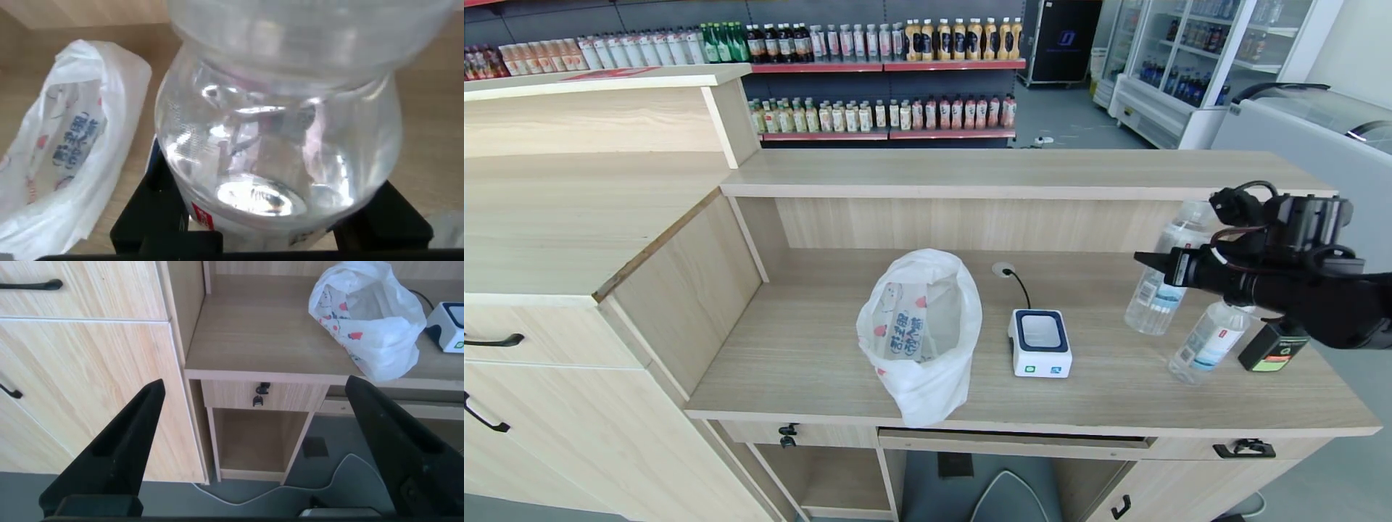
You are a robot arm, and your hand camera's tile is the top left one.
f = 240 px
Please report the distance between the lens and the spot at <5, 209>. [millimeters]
372 millimeters

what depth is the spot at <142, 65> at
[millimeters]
436 millimeters

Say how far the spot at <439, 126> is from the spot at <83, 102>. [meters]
0.599 meters

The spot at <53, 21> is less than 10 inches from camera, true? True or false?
False

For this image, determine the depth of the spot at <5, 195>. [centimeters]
38.1 centimeters

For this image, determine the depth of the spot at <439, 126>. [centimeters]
32.7 centimeters

